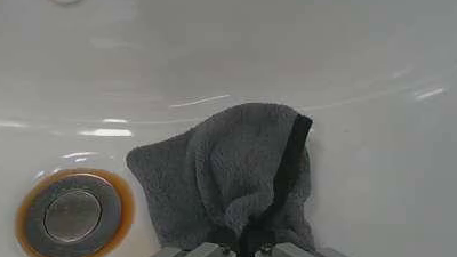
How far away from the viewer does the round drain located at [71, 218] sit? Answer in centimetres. The camera is 25.9 cm from the round drain located at [71, 218].
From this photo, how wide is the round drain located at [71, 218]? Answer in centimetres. Roughly 5.8 cm.
